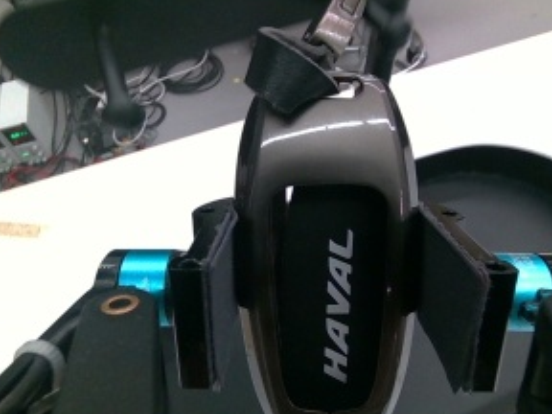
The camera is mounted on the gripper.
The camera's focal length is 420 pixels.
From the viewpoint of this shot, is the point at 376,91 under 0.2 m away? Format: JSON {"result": true}
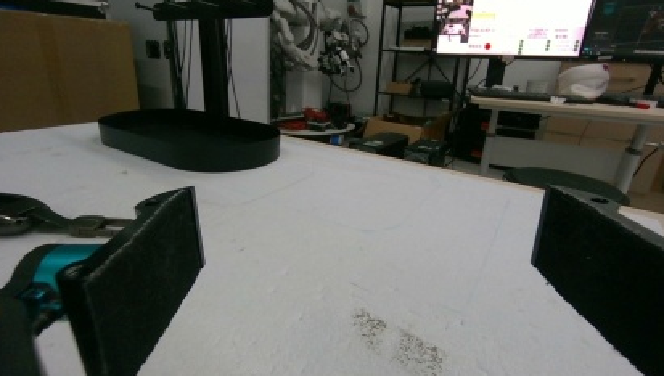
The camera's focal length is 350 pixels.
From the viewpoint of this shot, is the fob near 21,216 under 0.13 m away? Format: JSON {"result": false}
